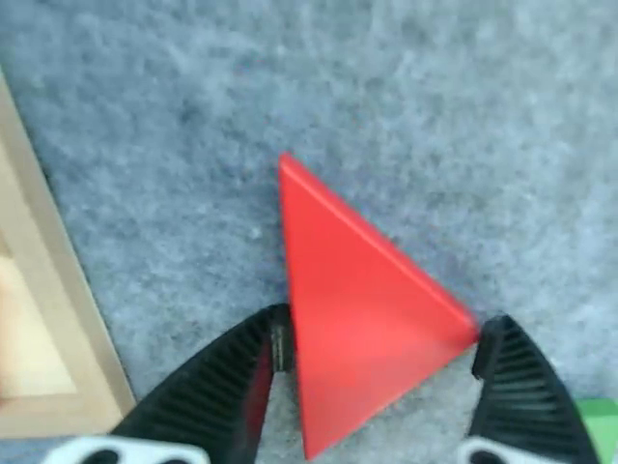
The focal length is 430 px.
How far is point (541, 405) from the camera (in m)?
0.084
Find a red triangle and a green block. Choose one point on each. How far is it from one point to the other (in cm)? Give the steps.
Red triangle: pixel (377, 326), depth ≈ 10.6 cm
Green block: pixel (600, 413), depth ≈ 12.2 cm
Offset across the image ≈ 7.1 cm
Depth offset = 12.2 - 10.6 = 1.6 cm
Distance = sqrt(offset across the image^2 + depth offset^2) = sqrt(7.1^2 + 1.6^2) = 7.3 cm
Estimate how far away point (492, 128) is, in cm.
9.4
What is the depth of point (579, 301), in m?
0.113
